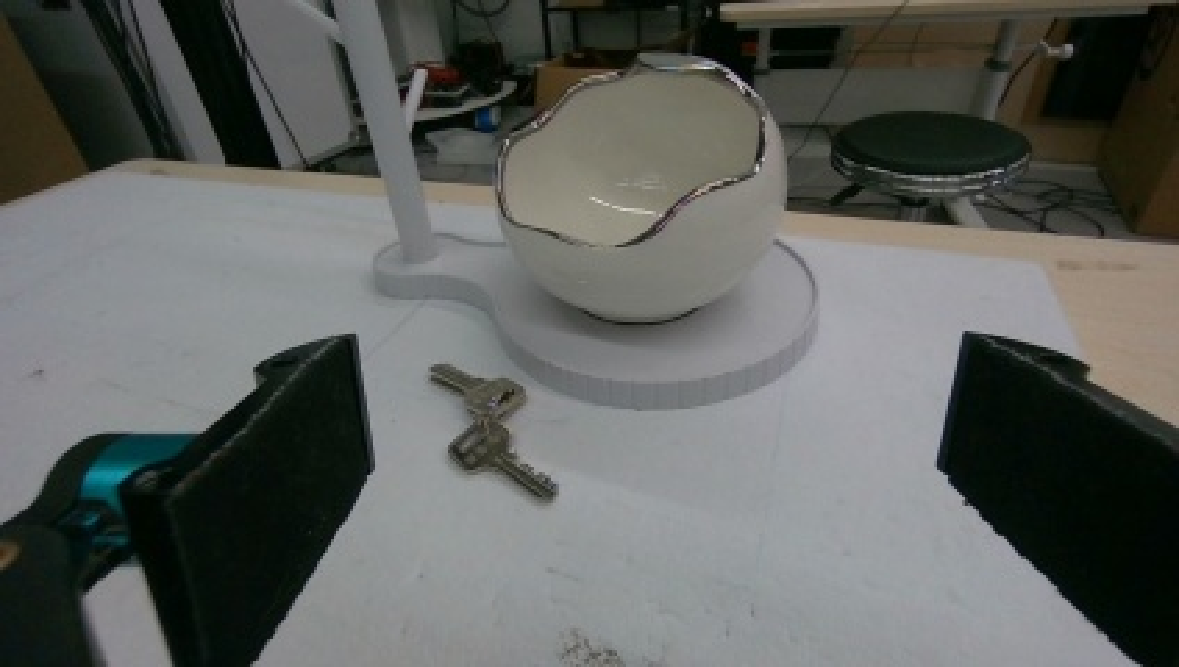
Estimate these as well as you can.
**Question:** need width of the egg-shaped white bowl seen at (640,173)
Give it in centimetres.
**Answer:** Approximately 12.3 centimetres

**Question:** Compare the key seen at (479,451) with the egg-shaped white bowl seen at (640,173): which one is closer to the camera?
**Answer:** The key

